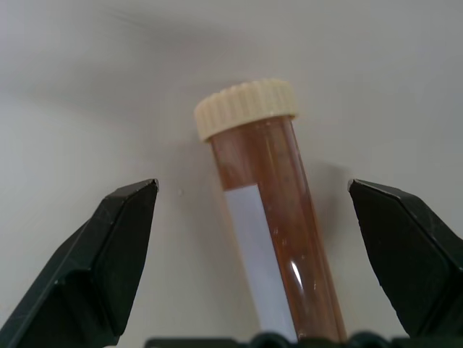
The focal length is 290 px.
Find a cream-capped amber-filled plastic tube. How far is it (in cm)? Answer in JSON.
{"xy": [243, 119], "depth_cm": 9.2}
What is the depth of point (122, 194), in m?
0.08
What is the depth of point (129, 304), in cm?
7.4
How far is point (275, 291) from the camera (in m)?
0.09
